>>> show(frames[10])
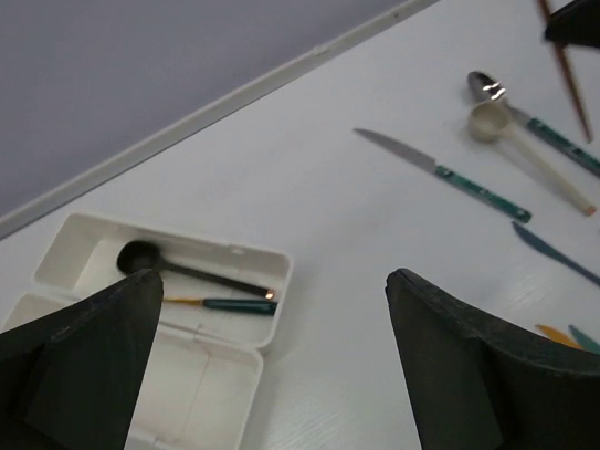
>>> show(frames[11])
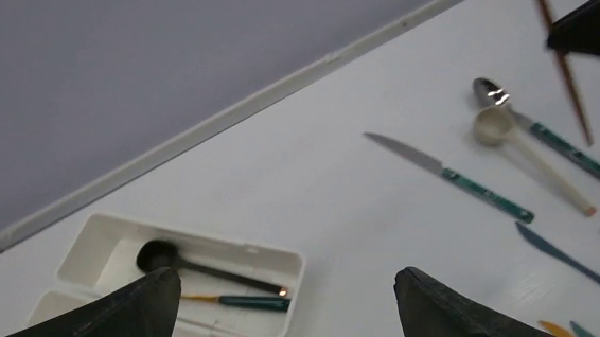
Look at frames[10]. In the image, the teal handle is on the right.
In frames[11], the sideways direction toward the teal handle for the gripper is right.
